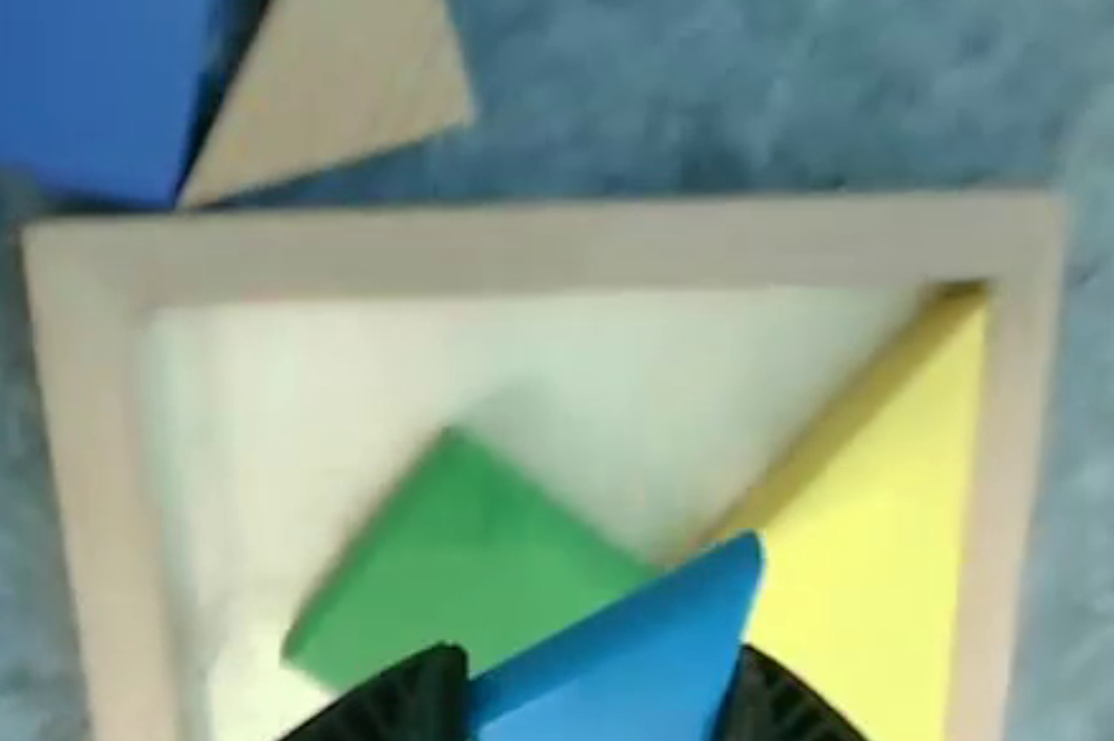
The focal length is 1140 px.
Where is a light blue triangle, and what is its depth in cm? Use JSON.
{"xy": [612, 734], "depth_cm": 11.0}
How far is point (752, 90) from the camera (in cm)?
13.9
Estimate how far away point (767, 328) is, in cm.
14.5
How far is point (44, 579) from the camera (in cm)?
14.2
